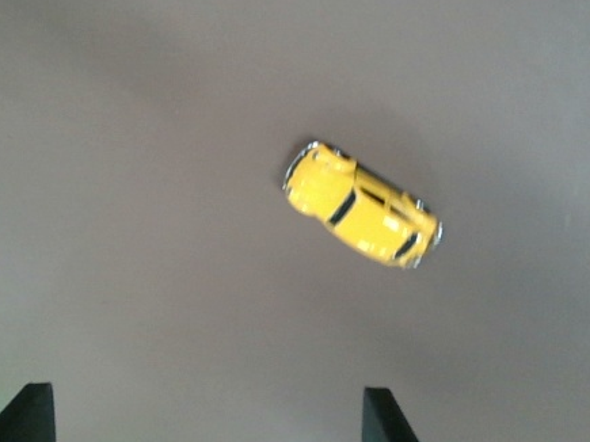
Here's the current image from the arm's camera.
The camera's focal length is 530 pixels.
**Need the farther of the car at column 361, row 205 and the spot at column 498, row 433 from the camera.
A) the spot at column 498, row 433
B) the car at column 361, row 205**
A

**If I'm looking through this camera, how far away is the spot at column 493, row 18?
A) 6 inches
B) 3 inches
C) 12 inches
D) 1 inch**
C

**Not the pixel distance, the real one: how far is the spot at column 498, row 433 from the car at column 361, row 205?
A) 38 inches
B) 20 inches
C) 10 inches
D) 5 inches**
C

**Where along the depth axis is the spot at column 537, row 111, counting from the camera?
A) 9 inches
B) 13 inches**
B

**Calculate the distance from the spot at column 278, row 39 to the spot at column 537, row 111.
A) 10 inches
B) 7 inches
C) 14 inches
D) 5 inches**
B

